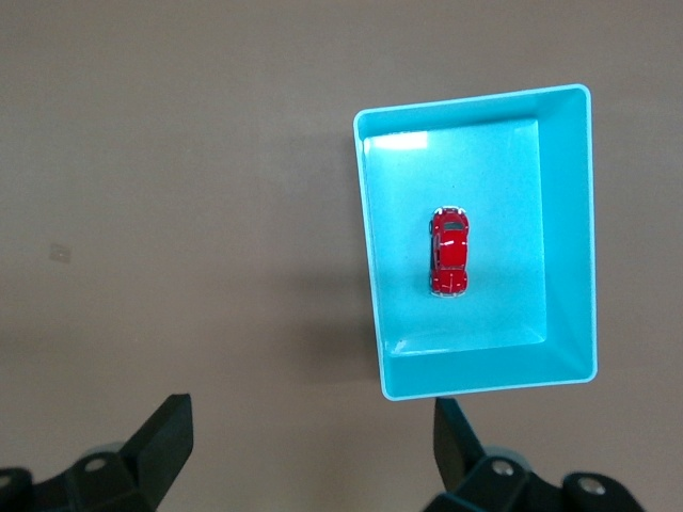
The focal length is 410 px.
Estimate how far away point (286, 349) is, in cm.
56.9
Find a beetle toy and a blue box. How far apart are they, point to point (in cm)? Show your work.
Beetle toy: at (448, 252), depth ≈ 50.7 cm
Blue box: at (567, 224), depth ≈ 47.7 cm
Offset in the image plane ≈ 13.5 cm
Depth offset = 50.7 - 47.7 = 3.0 cm
Total distance = sqrt(offset in the image plane^2 + depth offset^2) = sqrt(13.5^2 + 3.0^2) = 13.8 cm
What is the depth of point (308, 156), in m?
0.530
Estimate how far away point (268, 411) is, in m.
0.584
